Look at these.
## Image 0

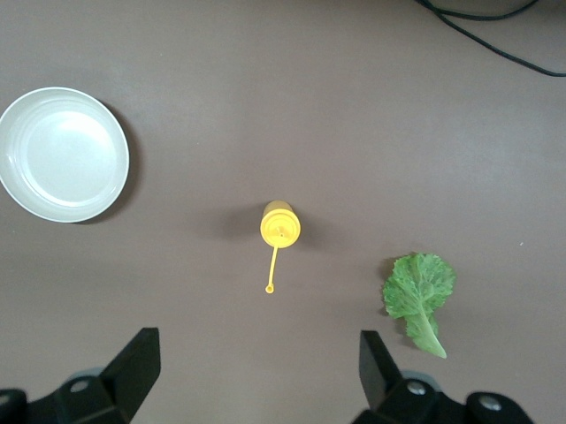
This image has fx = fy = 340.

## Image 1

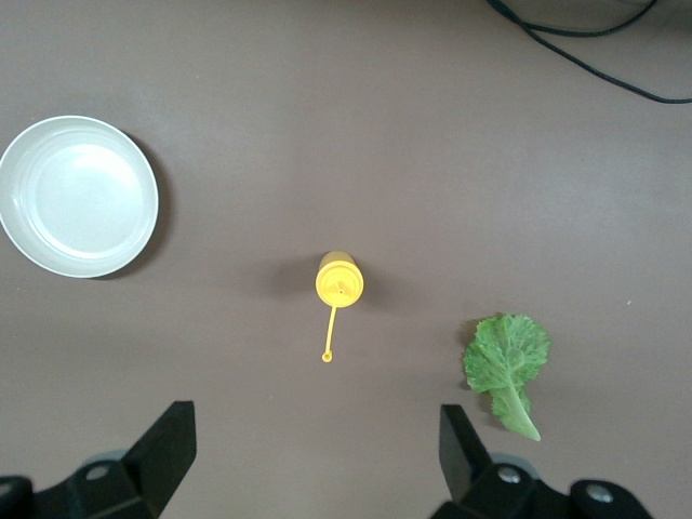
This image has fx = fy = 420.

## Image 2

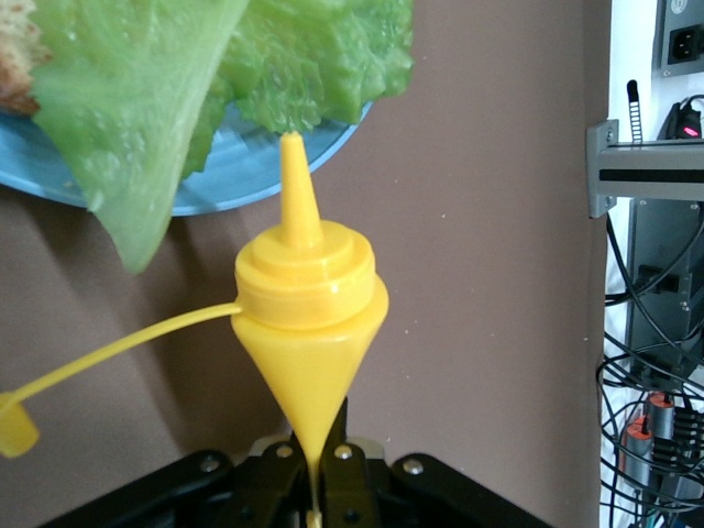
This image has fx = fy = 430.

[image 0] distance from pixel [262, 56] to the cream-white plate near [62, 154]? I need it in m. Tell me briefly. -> Just about 0.343 m.
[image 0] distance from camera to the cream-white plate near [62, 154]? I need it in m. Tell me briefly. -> Maybe 0.524 m.
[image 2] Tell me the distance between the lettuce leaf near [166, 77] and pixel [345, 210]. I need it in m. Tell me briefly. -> Straight line: 0.121 m.
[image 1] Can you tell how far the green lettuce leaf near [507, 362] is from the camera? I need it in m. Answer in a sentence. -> I'd say 0.558 m.
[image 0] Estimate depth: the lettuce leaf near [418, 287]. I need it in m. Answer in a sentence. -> It's about 0.549 m away.
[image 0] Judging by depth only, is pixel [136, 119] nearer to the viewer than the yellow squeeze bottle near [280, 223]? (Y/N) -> N.
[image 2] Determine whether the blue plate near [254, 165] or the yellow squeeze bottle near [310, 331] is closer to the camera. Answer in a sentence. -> I'd say the yellow squeeze bottle.
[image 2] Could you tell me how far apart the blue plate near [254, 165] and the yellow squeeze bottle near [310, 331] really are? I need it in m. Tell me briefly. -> Just about 0.084 m.
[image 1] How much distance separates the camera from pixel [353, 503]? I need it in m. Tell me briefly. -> Somewhere near 0.599 m.
